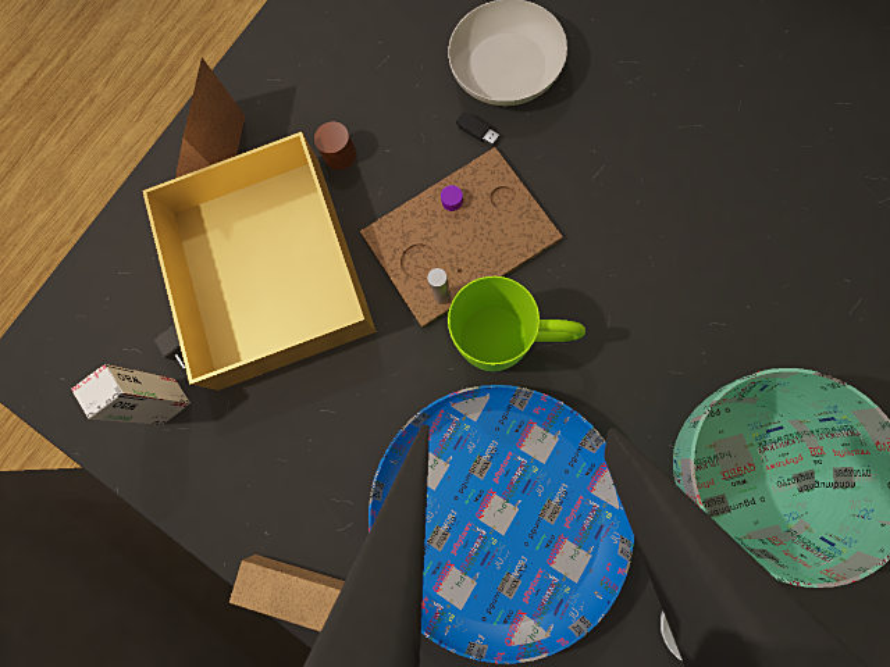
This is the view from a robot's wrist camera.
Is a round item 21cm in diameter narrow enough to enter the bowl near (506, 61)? no
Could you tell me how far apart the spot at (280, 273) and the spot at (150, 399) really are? 17cm
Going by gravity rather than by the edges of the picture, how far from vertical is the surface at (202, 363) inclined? 0 deg
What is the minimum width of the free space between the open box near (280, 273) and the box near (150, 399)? 3cm
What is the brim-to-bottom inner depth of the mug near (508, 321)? 7cm
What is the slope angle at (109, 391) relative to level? 1 deg
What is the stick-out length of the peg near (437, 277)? 6cm
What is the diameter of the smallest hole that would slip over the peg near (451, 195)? 2cm
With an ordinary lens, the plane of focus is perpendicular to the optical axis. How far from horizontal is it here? 13 deg
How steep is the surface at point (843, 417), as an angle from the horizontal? 81 deg
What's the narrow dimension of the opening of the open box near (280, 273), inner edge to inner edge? 16cm
